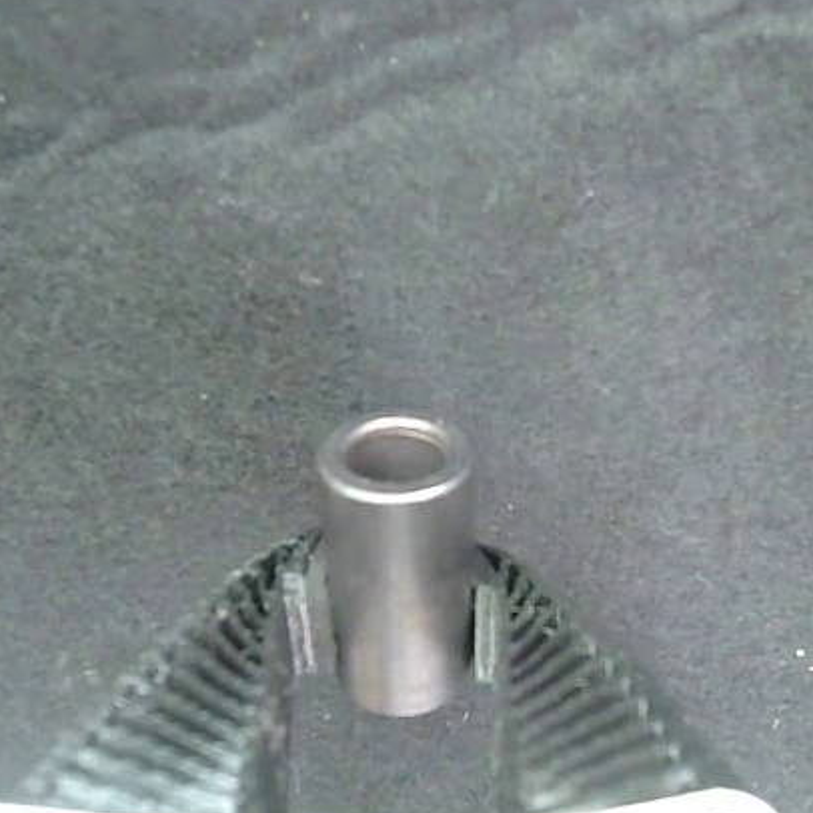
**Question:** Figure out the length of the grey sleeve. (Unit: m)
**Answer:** 0.039

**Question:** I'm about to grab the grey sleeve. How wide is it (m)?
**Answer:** 0.020

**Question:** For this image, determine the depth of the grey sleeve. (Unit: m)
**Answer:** 0.105

